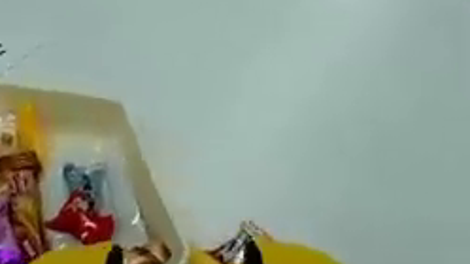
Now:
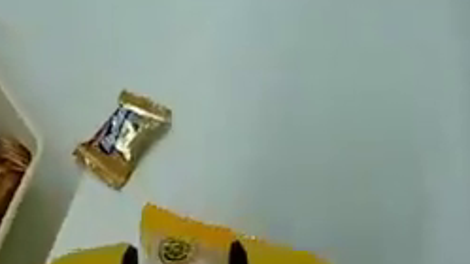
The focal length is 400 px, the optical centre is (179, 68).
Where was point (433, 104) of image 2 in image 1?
out of view
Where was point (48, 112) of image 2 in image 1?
[183, 218]
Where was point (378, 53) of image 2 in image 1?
[439, 228]
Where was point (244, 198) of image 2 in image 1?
out of view
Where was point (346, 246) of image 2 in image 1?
out of view
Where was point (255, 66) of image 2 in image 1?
[346, 222]
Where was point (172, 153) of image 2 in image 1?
out of view
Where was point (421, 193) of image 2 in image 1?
out of view
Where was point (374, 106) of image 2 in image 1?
out of view
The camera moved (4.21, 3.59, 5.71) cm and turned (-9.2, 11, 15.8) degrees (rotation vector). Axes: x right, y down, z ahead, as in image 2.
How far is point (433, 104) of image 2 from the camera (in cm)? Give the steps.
Match in image 1: out of view, so can't triangulate
Depth ≈ 19.7 cm
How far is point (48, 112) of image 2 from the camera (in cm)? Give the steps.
Match in image 1: (183, 218)
Lens distortion: too large to triangulate
Depth ≈ 19.2 cm
